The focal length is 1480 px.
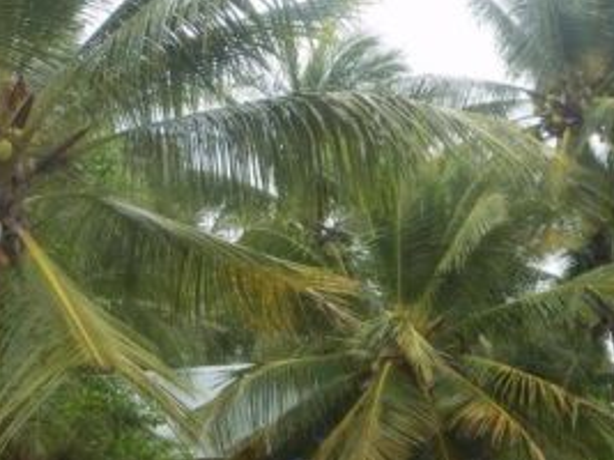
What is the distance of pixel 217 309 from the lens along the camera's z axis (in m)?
12.5

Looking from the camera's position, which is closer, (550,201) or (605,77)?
(550,201)

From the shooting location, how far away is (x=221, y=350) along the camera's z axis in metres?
31.4

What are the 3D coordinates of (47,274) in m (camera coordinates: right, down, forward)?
(-1.79, 0.31, 10.13)

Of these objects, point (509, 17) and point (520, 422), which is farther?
point (509, 17)

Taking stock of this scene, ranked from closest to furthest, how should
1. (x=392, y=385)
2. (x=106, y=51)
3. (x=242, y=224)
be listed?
1. (x=106, y=51)
2. (x=242, y=224)
3. (x=392, y=385)

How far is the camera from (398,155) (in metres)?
11.4

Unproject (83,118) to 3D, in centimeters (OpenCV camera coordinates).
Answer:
(-173, -86, 1145)

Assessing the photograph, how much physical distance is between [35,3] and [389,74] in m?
14.1

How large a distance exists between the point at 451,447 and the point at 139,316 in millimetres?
5976

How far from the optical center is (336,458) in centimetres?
1939

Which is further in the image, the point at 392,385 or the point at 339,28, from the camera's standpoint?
the point at 392,385

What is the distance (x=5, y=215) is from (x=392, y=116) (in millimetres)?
2960

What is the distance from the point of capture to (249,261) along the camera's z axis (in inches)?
450

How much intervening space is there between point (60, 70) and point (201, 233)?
1.65 metres

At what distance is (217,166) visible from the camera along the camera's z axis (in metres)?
11.8

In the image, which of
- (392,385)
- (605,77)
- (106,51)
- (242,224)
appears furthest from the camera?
(605,77)

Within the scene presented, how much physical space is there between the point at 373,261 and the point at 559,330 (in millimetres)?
4550

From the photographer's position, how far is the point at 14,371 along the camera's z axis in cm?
1052

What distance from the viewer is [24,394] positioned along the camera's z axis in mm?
9835

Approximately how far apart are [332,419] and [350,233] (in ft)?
18.0

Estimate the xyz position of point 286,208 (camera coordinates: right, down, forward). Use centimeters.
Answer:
(-17, -18, 1225)

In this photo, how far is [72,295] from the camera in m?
10.0
